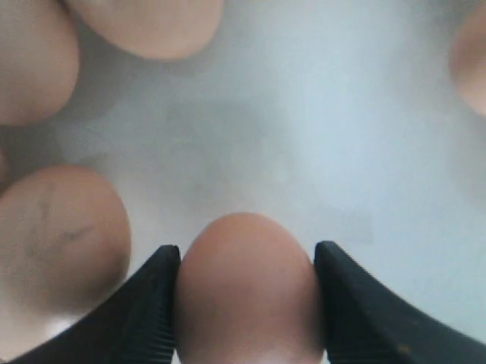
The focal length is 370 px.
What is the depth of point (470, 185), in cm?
15.2
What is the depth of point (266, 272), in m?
0.094
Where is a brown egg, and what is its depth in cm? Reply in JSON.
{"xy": [248, 306], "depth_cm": 9.0}
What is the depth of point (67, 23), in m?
0.109
